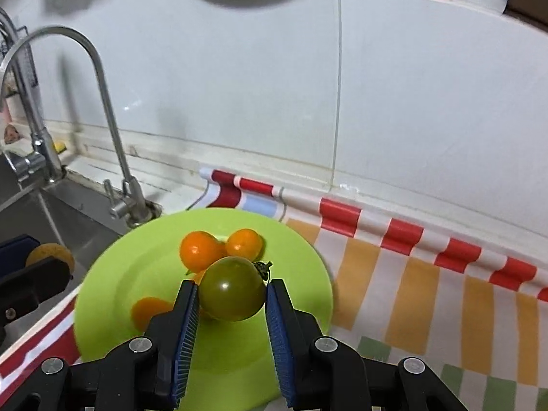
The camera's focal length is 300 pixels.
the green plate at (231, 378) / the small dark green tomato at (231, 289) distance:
0.11m
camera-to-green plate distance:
0.18m
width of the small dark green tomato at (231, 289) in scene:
0.03m
